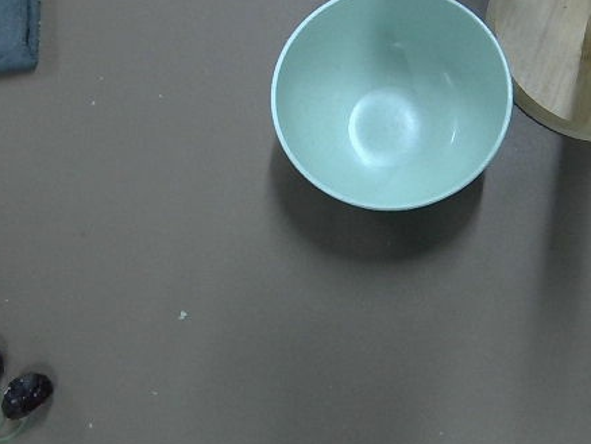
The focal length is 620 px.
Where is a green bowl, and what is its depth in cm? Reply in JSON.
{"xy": [394, 85], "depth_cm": 39.4}
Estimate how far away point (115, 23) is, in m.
0.430
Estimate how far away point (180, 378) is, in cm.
37.6
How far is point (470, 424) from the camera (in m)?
0.359
